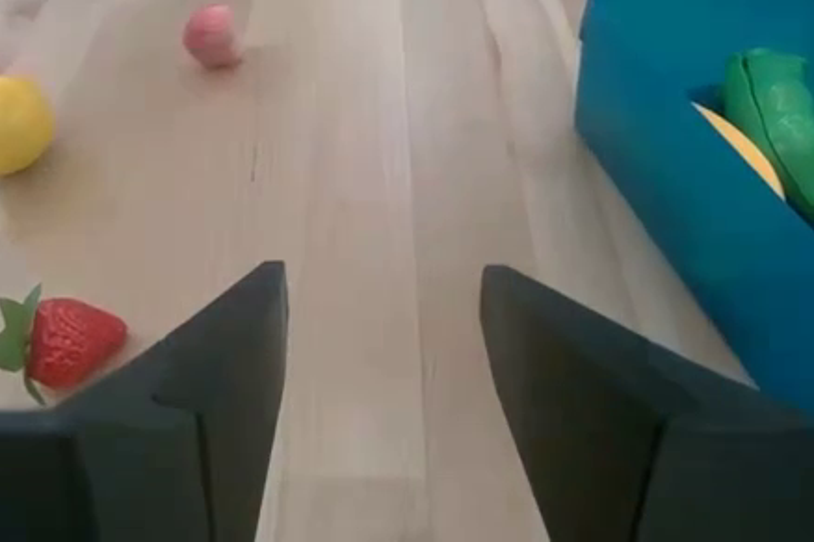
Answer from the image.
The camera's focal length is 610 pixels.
The gripper-frame move from the fingertips to the small strawberry at 60,338 is 10 cm to the left, 6 cm down and 9 cm forward.
From the end effector fingertips to the lemon at 2,121 it is 23 cm.
